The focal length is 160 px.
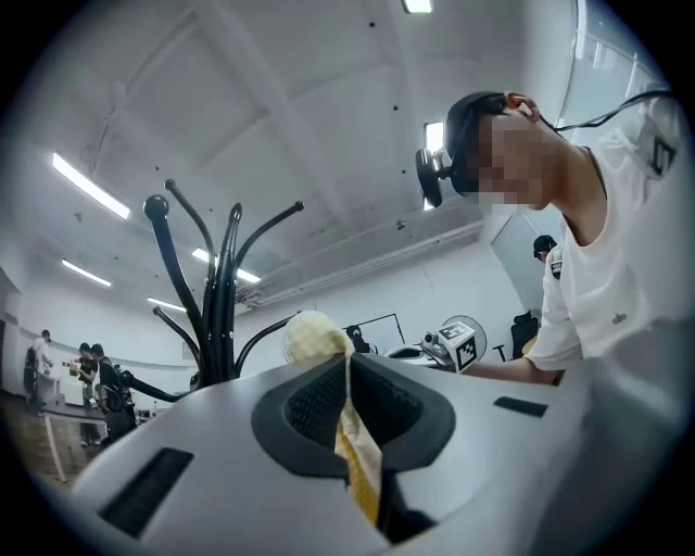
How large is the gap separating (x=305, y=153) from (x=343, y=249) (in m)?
2.12

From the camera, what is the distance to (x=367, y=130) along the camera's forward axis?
1.83m

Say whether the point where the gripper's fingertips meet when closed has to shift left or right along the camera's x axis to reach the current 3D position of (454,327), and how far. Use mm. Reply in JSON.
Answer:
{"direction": "right", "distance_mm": 221}

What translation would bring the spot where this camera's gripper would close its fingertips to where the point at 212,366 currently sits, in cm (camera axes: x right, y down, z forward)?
(-18.8, 6.9, 6.0)

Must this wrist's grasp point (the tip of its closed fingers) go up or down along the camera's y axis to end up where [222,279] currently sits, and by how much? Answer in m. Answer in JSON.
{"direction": "up", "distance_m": 0.048}

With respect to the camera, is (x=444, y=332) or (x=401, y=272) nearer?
(x=444, y=332)

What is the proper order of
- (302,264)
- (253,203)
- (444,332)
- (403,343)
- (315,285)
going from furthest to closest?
1. (302,264)
2. (315,285)
3. (253,203)
4. (403,343)
5. (444,332)

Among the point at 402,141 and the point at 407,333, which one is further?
the point at 407,333

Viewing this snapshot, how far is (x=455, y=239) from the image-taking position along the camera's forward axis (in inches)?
111.96

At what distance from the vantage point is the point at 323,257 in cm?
379.3

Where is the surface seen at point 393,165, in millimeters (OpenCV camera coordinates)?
(804, -1847, 2368)

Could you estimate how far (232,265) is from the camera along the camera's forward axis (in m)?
0.27

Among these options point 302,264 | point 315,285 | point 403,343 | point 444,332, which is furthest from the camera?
point 302,264

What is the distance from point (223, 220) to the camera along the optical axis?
239.1 cm

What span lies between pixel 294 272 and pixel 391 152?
3199 mm

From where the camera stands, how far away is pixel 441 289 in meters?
2.88

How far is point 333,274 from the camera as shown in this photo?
121.24 inches

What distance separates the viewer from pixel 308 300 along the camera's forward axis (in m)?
3.73

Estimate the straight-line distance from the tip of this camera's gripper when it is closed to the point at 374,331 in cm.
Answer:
224.1

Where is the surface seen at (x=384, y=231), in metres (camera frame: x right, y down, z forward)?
(0.864, -0.975, 3.447)

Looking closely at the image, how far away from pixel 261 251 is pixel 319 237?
1321mm

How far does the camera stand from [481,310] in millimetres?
2448

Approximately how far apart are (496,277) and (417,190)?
2324 mm

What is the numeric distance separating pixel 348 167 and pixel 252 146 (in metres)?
1.41

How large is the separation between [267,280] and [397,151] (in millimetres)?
3757

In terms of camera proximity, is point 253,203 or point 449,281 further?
point 449,281

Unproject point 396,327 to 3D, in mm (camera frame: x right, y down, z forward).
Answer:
(703, 692, 2126)
